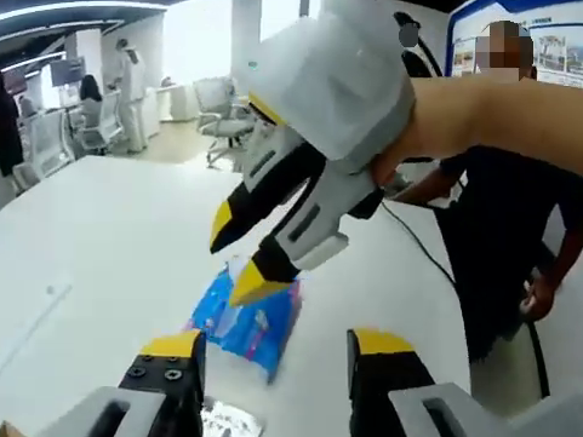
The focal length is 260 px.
Q1. Let me check the distance from point (375, 35) to point (466, 362). I need it in cm.
A1. 34.9 centimeters

Q2. What's the camera depth reading for point (213, 164) in cm?
A2. 254.2 centimeters

Q3. What distance separates point (444, 298) from the camera in cm?
A3. 32.0 centimeters

Q4. By what amount is point (444, 52) deeper than point (466, 362) in cm?
A4. 286.3 centimeters

Q5. Guess how far point (407, 234) is from the lens. I need it in cm.
A5. 45.1 centimeters

